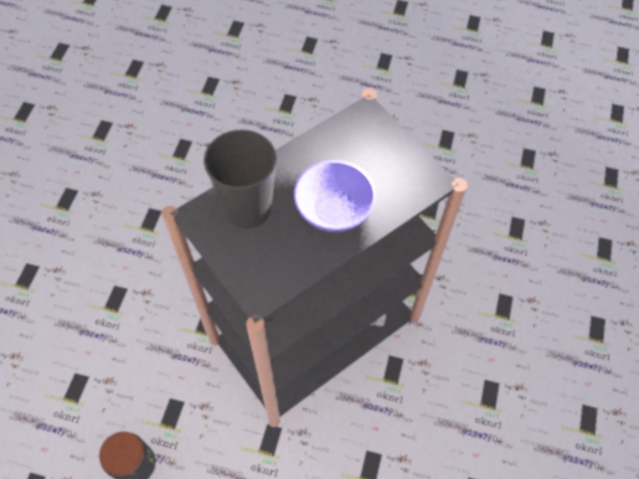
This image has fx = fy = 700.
The estimated distance from the jar at [127, 458] to the cup at [238, 169] is 534mm.
The jar at [127, 458] sits 1108mm from the camera.
Out of pixel [150, 369] and the cup at [238, 169], closest to the camera is the cup at [238, 169].
The z-distance from the camera to the bowl at [335, 195] is 913mm.
Along the camera's viewing axis, pixel [391, 248] is 1051mm out.
Of pixel [416, 225] and pixel [257, 144], the one with the larger depth is pixel [416, 225].
Looking through the camera, pixel [133, 470] is about 1109mm away.
Measured from the camera, pixel [89, 436] is 1224mm away.
